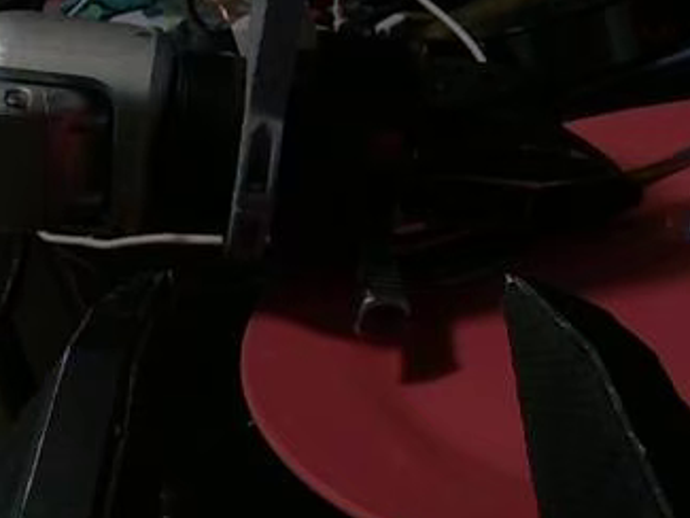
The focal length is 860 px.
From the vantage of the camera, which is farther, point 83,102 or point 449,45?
point 449,45

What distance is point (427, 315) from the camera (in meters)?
0.236

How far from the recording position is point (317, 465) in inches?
6.91

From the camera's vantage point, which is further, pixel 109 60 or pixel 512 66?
pixel 512 66

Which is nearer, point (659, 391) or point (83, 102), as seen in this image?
point (659, 391)

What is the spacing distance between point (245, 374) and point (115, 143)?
7.0 cm

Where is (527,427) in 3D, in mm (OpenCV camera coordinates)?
(21, 19, 104)

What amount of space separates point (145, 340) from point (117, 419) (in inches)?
0.44

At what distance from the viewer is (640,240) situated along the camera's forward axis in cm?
24.8

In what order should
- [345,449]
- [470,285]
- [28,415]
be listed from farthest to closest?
[470,285] → [345,449] → [28,415]

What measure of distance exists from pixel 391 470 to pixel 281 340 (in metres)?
0.053

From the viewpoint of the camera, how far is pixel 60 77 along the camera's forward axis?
212mm

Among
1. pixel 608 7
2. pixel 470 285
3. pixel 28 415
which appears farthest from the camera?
pixel 608 7

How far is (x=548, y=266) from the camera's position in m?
0.246

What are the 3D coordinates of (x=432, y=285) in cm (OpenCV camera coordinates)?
(2.4, 0.7, 24.6)

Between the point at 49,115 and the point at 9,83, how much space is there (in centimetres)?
1.3

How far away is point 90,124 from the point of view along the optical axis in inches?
8.50

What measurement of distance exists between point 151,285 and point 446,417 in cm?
12.2

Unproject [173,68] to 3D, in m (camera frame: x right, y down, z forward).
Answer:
(-0.046, -0.051, 0.220)

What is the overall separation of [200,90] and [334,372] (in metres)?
0.081

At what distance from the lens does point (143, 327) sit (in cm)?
8.8

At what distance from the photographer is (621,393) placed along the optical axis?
85 mm

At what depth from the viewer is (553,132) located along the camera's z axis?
0.253 meters
